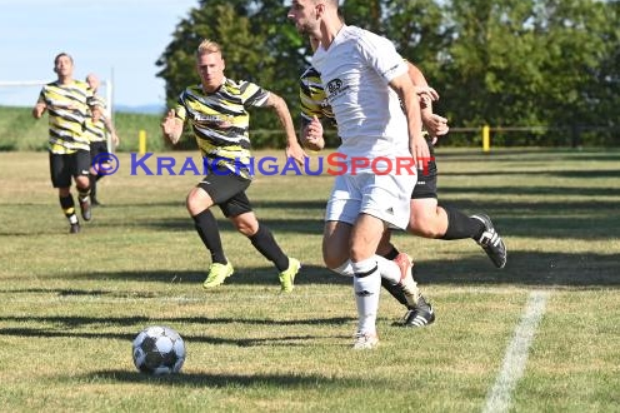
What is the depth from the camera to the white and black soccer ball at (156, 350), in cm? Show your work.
Edge pixels: (132, 350), (186, 350)
Real size across the view ≈ 27.1 cm
Size in pixels = 186 - 132 = 54 px
Focal length ≈ 1540 px
Distance from the camera = focal length * real size / size in pixels = 1540 * 27.1 / 54 = 772.9 cm
